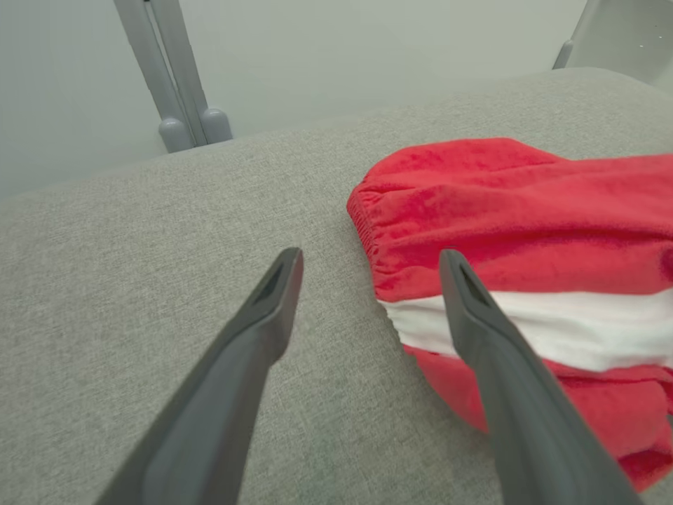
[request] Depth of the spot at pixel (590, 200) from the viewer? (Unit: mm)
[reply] 122 mm
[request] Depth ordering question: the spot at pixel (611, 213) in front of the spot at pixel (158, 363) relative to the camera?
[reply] yes
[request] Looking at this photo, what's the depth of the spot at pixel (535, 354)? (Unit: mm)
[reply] 68 mm
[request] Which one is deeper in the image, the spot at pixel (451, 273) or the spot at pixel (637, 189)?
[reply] the spot at pixel (637, 189)
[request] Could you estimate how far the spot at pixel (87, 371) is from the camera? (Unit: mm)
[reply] 164 mm
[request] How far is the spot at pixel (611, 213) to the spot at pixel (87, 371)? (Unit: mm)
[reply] 229 mm
